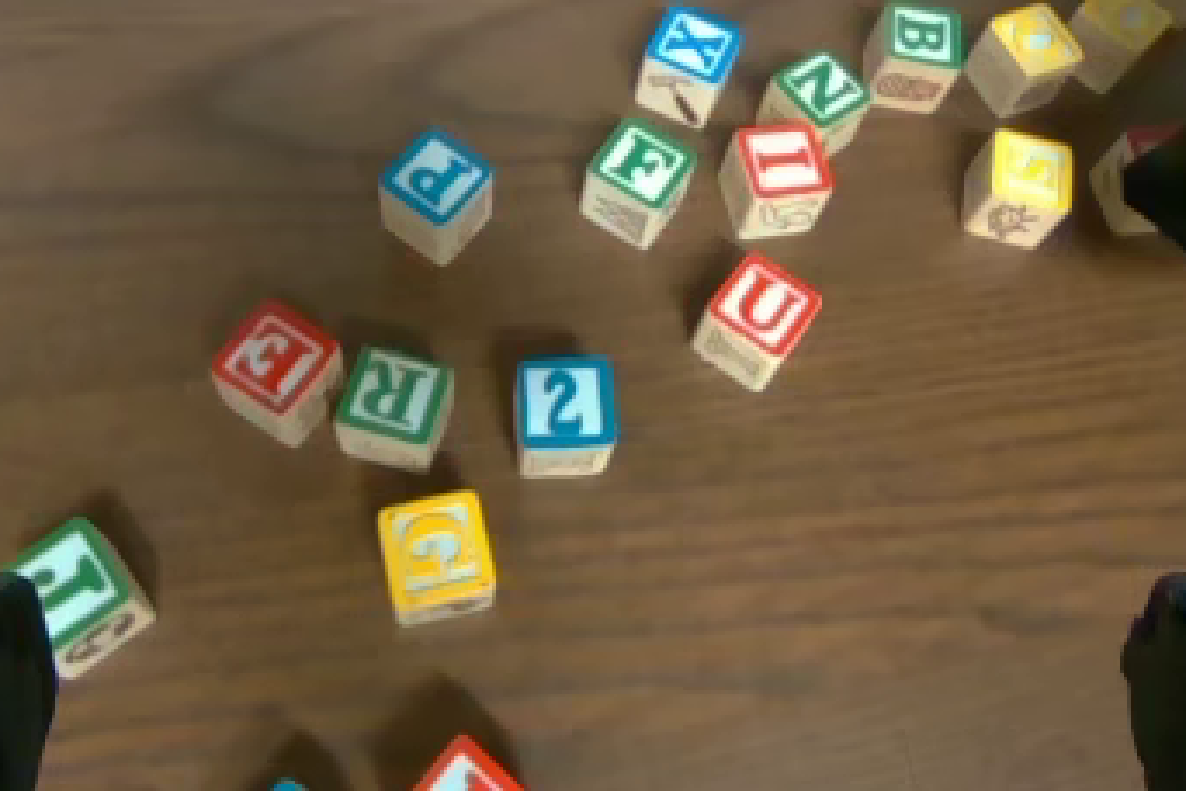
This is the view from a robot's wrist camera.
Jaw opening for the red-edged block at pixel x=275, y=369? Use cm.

The red-edged block at pixel x=275, y=369: about 3.6 cm.

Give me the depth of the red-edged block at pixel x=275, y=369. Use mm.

I'd say 351 mm.

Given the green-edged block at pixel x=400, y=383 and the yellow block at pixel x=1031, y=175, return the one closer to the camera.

The nearer one is the green-edged block.

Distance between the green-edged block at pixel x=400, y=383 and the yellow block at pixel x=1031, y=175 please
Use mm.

About 240 mm, straight-line.

